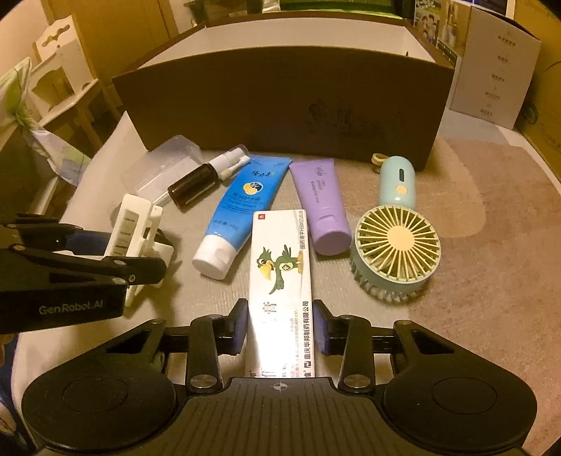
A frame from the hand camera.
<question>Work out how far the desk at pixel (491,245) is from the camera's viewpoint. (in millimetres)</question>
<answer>183 millimetres</answer>
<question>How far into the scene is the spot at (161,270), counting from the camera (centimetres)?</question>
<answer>16.3 centimetres</answer>
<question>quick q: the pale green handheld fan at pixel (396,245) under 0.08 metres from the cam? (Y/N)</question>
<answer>N</answer>
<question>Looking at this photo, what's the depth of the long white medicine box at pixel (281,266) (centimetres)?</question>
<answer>14.8 centimetres</answer>
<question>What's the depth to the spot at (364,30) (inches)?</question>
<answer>11.5 inches</answer>
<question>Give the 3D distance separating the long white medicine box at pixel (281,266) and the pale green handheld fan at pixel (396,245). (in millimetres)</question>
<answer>77 millimetres</answer>
